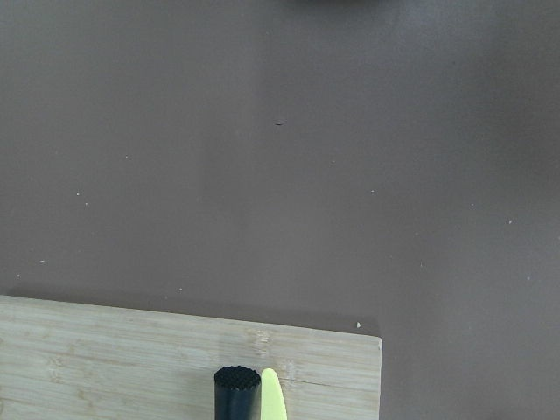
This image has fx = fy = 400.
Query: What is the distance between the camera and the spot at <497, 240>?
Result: 27.6 cm
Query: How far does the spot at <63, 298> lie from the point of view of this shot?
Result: 34.9 cm
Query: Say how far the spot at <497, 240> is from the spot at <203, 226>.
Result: 21.4 cm
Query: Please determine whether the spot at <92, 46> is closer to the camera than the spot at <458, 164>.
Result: No
